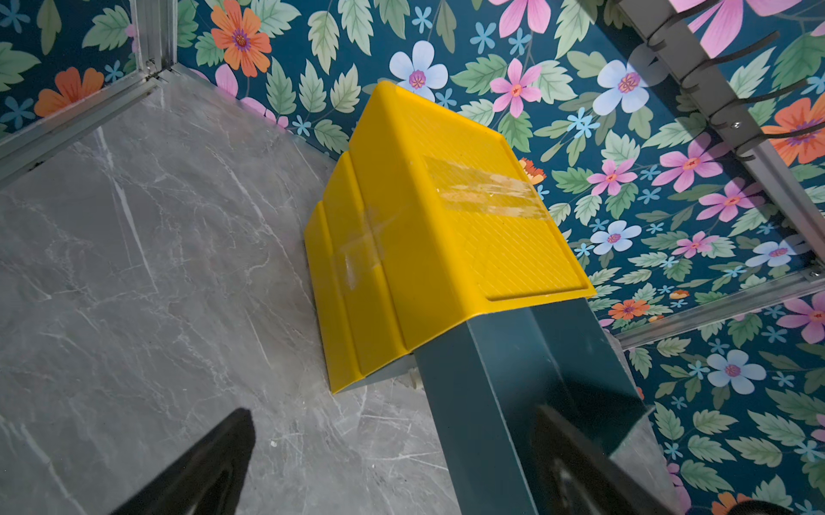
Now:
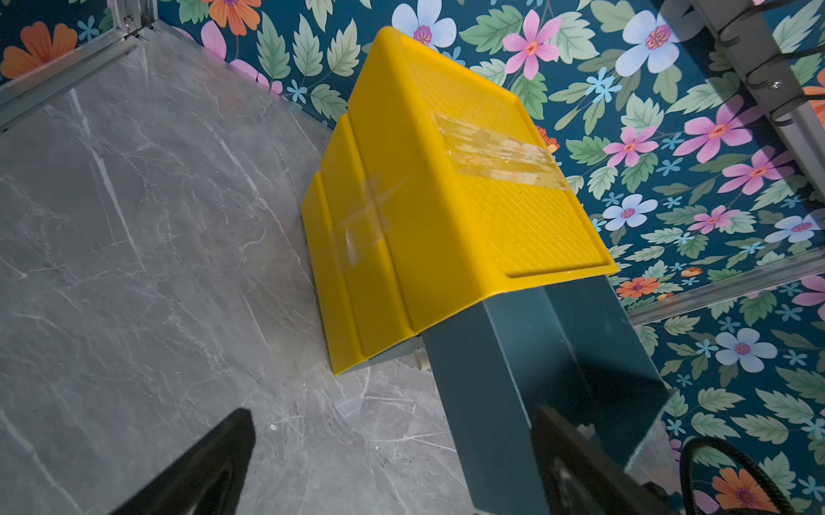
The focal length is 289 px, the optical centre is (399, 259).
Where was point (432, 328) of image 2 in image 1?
[423, 347]
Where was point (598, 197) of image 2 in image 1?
[585, 223]
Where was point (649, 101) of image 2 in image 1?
[625, 136]
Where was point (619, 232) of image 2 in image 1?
[607, 256]
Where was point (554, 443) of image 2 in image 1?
on the gripper
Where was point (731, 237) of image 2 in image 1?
[713, 261]
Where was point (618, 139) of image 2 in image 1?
[599, 170]
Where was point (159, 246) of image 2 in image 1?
[171, 270]
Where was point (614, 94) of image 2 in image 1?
[593, 131]
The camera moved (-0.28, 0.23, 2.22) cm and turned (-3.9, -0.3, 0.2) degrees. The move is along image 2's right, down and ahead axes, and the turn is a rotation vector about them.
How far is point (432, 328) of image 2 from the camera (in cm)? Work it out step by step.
In image 1: (423, 347)
Lens distortion: small
Corrected for the turn = (423, 347) rotated by (3.9, 0.3, -0.2) degrees = (424, 326)
Disparity in x = 424 - 432 = -8 px, too small to triangulate
Depth ≈ 18.2 cm
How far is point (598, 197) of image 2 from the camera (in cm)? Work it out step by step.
In image 1: (585, 223)
Lens distortion: small
Corrected for the turn = (585, 223) rotated by (3.9, 0.3, -0.2) degrees = (589, 202)
Disparity in x = 589 - 598 = -9 px, too small to triangulate
Depth ≈ 55.4 cm
